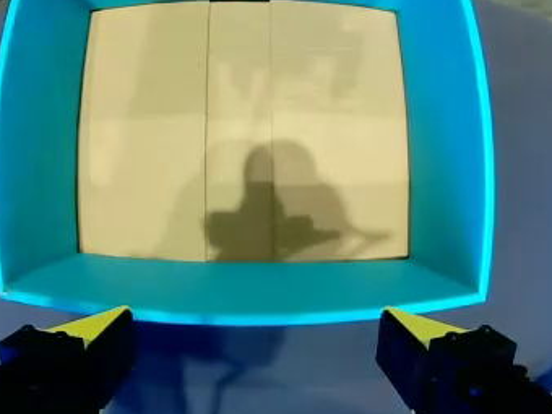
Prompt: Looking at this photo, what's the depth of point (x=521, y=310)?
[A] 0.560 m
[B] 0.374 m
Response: [B] 0.374 m

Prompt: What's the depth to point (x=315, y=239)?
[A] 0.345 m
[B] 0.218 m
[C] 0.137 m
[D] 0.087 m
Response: [A] 0.345 m

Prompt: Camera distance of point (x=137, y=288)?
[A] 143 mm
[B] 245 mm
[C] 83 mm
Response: [B] 245 mm

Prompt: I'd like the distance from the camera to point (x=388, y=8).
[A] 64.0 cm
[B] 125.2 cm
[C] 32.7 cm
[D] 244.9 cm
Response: [C] 32.7 cm

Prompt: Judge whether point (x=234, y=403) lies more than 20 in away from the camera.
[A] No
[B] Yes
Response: [A] No

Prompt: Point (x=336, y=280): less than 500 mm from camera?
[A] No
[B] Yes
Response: [B] Yes

